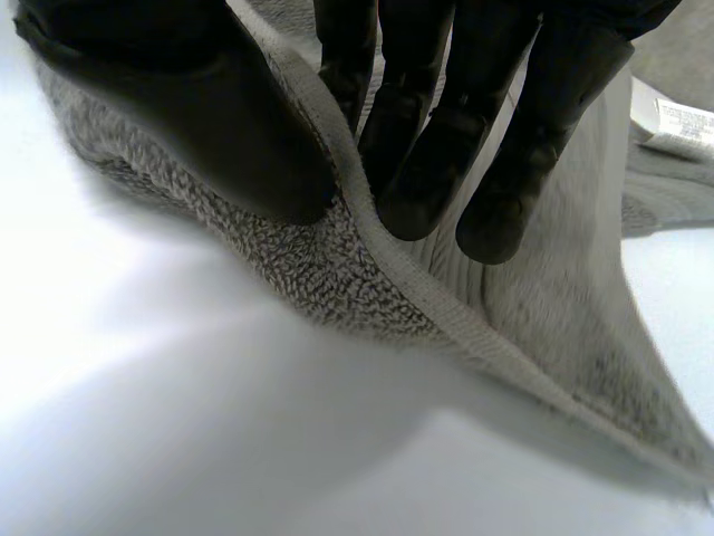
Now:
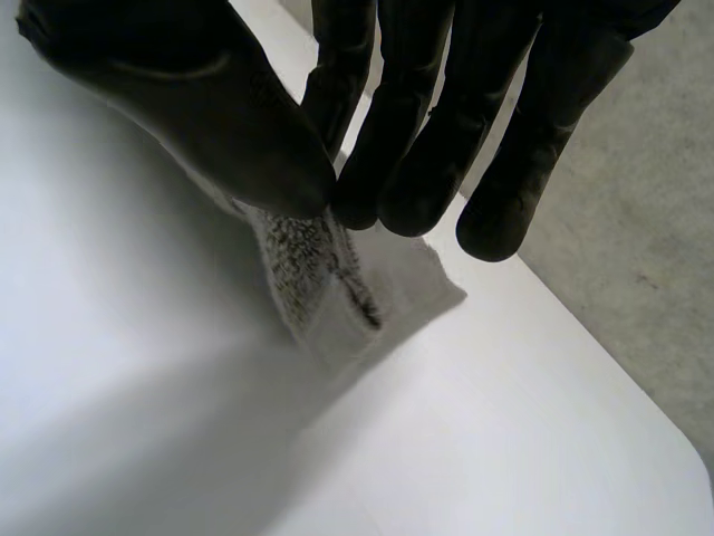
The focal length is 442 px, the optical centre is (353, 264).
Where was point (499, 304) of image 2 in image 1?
out of view
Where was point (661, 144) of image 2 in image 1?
out of view
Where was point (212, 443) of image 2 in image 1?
out of view
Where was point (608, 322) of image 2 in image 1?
out of view
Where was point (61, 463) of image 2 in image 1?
out of view
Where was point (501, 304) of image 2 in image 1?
out of view
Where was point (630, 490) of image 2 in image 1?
out of view
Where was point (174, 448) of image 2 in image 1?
out of view
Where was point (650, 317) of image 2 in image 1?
out of view
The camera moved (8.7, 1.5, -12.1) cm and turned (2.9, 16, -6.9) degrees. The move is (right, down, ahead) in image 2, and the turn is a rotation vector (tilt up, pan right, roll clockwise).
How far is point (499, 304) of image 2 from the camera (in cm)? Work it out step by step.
Match in image 1: out of view, so can't triangulate
Estimated depth ≈ 52.6 cm
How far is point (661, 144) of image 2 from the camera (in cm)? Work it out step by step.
Match in image 1: out of view, so can't triangulate
Estimated depth ≈ 57.4 cm
